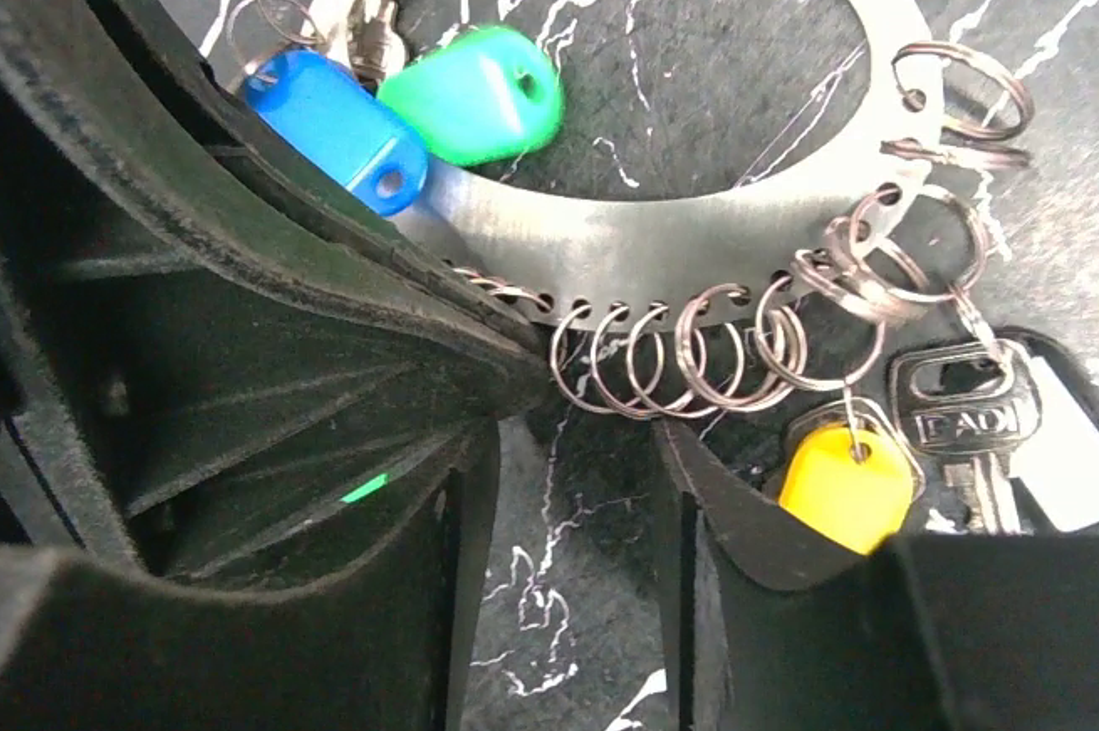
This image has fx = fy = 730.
<question>Hit the yellow key at (851, 498) from its right side, as seen in the image: would it move toward the picture's middle?</question>
<answer>yes</answer>
<question>If the items were listed from top to bottom as they appear in the image, would the yellow key at (851, 498) come before the blue key at (302, 93)?</question>
<answer>no</answer>
<question>Drawing a vertical divider line midway between the green key at (475, 96) and the blue key at (302, 93), which side of it is the blue key at (302, 93) on, left or right?</question>
<answer>left</answer>
<question>If the green key at (475, 96) had been mistakenly moved to exactly where the blue key at (302, 93) is, which way would it need to go back in the image, left or right?</question>
<answer>right</answer>
<question>If fog creeps into the image from the top edge, which of the yellow key at (851, 498) or the blue key at (302, 93) is swallowed first?</question>
<answer>the blue key</answer>
